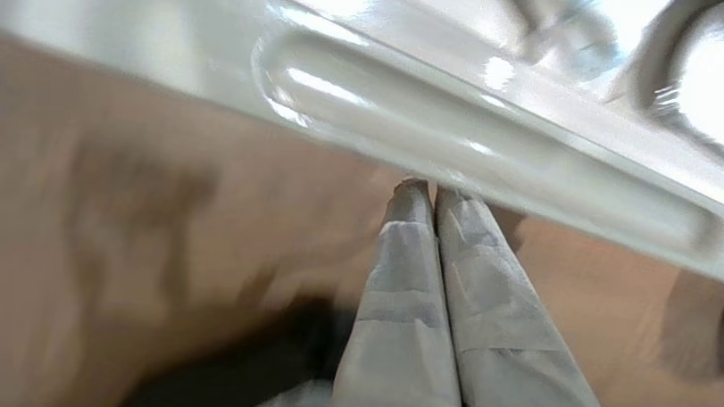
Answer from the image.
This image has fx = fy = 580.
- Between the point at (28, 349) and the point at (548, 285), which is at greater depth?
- The point at (548, 285), it's more distant.
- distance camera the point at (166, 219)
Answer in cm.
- 73.0 cm, roughly.
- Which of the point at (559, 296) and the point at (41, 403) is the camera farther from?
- I think the point at (559, 296).
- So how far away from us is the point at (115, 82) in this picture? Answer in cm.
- Around 66.1 cm.
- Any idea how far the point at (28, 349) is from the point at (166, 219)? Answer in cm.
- 23.7 cm
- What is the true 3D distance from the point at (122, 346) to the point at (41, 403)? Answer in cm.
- It comes to 12.6 cm.
